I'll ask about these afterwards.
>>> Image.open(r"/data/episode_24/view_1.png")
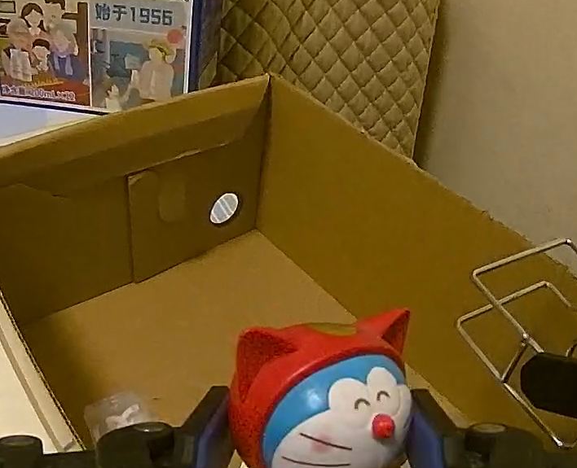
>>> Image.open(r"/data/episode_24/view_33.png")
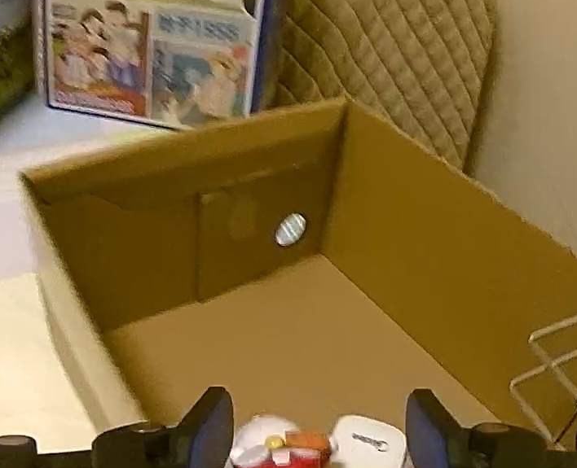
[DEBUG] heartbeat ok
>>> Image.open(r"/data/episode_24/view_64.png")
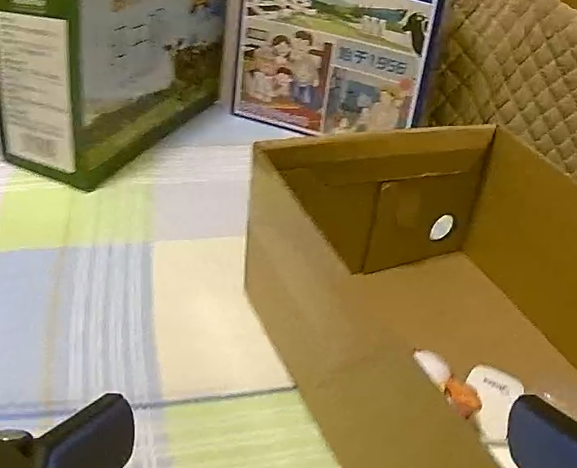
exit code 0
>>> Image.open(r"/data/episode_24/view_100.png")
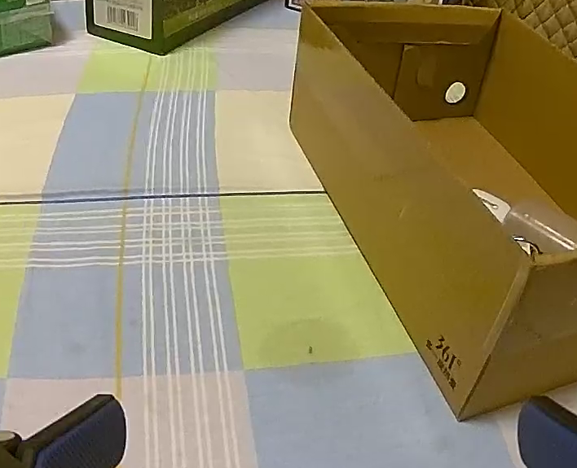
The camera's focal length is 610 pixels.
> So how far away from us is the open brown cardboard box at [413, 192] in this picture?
14.1 inches
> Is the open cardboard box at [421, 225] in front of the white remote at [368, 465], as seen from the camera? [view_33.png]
no
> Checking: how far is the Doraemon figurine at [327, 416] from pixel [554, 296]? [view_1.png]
7.5 inches
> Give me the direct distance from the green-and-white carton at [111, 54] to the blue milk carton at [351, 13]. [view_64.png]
10.0 inches
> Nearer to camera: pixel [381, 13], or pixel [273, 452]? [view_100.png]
pixel [273, 452]
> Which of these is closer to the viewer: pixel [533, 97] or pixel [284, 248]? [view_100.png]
pixel [284, 248]
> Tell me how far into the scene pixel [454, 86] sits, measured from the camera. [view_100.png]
23.6 inches
